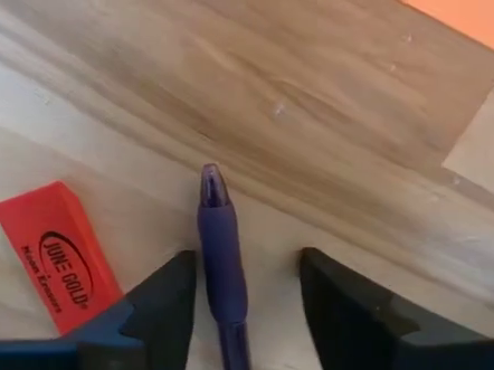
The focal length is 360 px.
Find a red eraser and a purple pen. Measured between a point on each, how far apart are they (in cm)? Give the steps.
Red eraser: pixel (59, 256), depth: about 9.3 cm
Purple pen: pixel (224, 281), depth: about 9.4 cm
Difference across the image: about 4.3 cm
Depth difference = 9.4 - 9.3 = 0.1 cm
Straight-line distance = sqrt(difference across the image^2 + depth difference^2) = sqrt(4.3^2 + 0.1^2) = 4.3 cm
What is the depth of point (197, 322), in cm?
10.5
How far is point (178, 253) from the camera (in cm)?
9.9
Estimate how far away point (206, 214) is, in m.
0.090
